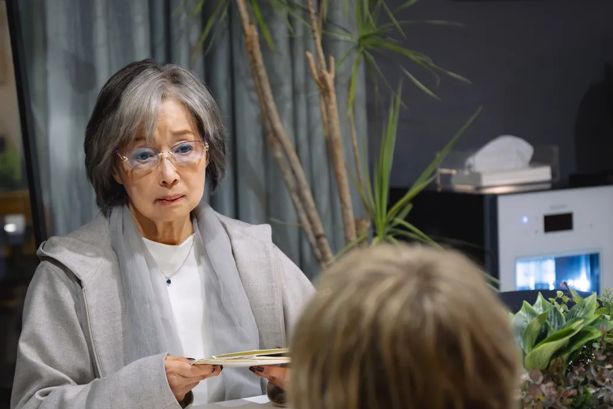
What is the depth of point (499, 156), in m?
3.570
